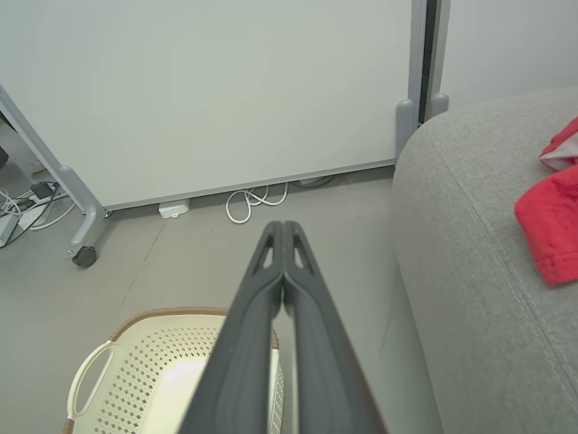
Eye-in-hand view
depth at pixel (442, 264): 31.4 cm
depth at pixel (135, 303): 72.8 cm
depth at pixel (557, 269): 20.1 cm
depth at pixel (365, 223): 77.0 cm
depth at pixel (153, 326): 51.6 cm
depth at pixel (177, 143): 78.8 cm
